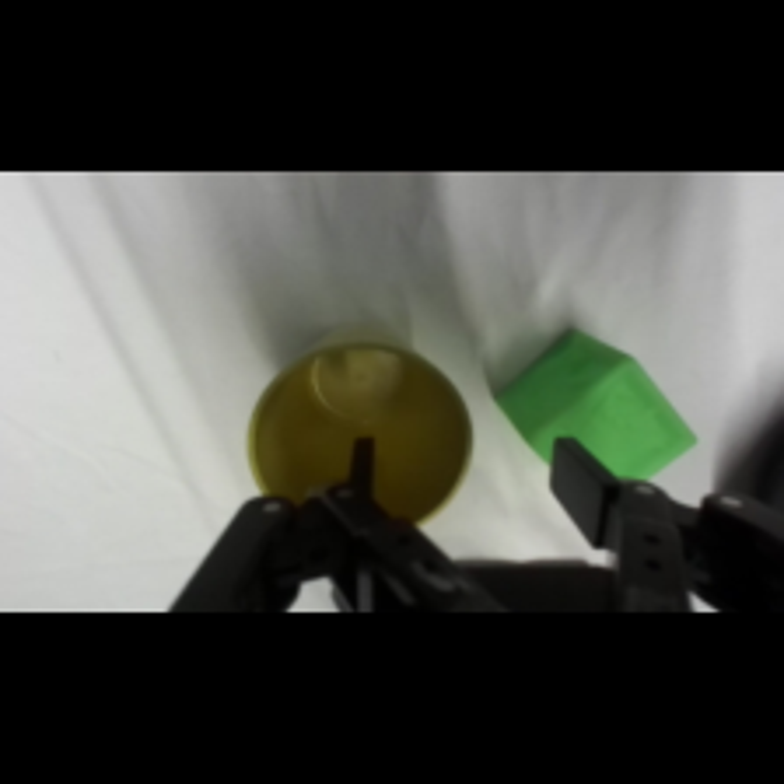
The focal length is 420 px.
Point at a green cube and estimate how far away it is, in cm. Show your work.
Position in the image: (596, 407)
Edges: (540, 358), (650, 476)
Span in the image = sqrt((650 - 540)**2 + (476 - 358)**2) = 161 px
True span ~ 7.3 cm
Depth = focal length * true span / span in the image = 420 * 7.3 / 161 = 19.0 cm
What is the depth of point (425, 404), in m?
0.205
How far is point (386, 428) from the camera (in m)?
0.216
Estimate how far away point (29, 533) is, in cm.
24.6
